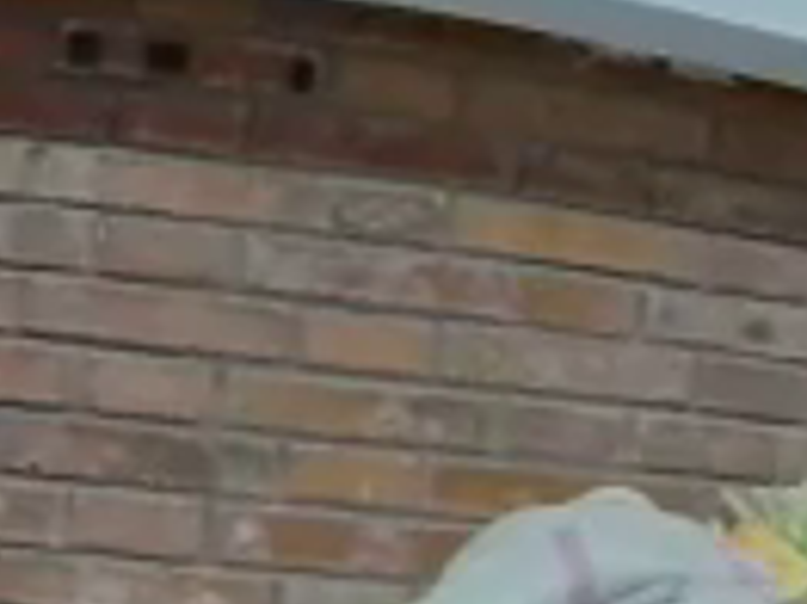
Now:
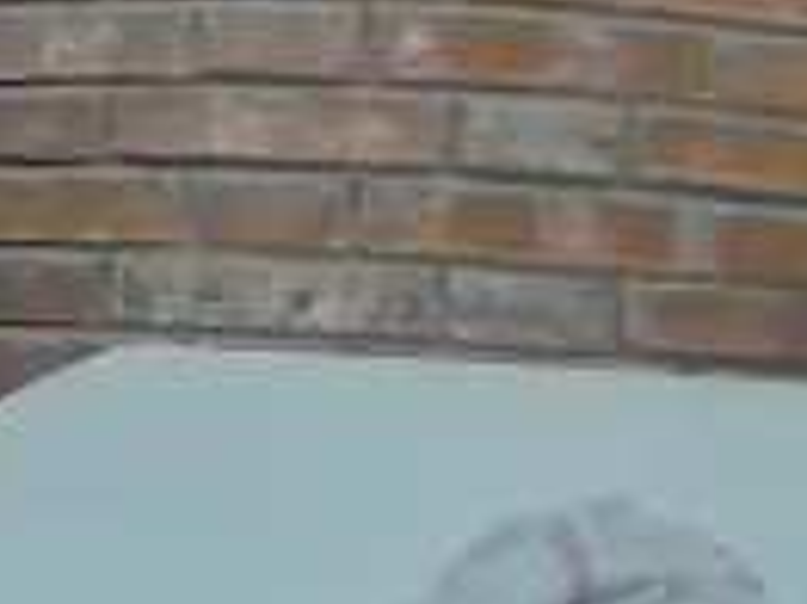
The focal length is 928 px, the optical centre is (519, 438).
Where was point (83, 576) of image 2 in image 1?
out of view
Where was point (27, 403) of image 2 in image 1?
out of view
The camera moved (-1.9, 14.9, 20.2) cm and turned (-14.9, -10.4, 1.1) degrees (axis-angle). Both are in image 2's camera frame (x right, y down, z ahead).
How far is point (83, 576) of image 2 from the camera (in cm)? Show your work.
In image 1: out of view, so can't triangulate
Depth by eye ≈ 29.4 cm
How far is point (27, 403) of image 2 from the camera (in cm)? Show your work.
In image 1: out of view, so can't triangulate
Depth by eye ≈ 49.2 cm
